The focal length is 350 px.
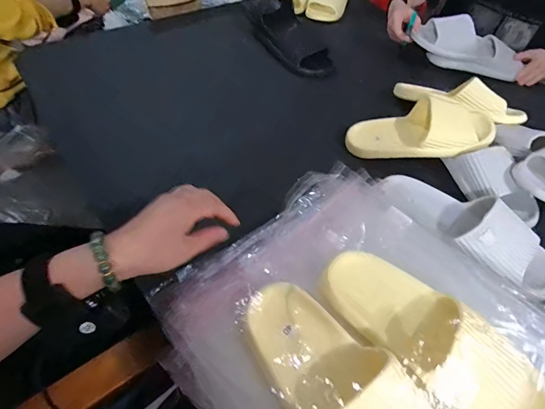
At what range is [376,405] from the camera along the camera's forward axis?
30.4 cm

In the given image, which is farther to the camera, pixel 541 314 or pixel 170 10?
pixel 170 10

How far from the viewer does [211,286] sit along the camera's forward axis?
1.416 feet

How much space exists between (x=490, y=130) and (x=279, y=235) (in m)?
0.428

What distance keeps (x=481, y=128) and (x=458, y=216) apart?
191 mm

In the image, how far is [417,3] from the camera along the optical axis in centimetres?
96.2

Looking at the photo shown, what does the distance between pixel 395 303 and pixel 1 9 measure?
1.058 m

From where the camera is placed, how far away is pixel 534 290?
432 millimetres

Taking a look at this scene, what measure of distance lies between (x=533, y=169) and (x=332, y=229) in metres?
0.350

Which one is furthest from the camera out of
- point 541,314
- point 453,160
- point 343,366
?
point 453,160

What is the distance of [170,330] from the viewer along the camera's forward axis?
0.394 meters

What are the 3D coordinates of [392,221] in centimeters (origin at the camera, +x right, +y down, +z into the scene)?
(16.4, 2.3, 46.6)

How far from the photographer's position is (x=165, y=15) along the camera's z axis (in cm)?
100.6

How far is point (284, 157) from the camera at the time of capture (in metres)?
0.929

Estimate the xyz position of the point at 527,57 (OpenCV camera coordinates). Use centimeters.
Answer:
(63.3, -36.5, 79.4)

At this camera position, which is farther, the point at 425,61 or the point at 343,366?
the point at 425,61

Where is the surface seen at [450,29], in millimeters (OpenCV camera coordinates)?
(430, -421, 782)

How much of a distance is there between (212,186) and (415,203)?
0.524m

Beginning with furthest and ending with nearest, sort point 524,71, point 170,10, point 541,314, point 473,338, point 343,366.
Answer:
point 170,10, point 524,71, point 541,314, point 343,366, point 473,338

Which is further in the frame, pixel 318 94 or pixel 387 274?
pixel 318 94

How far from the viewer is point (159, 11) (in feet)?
3.241

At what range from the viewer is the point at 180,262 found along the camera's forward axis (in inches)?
14.90

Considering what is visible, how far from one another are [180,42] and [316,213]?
0.886 meters
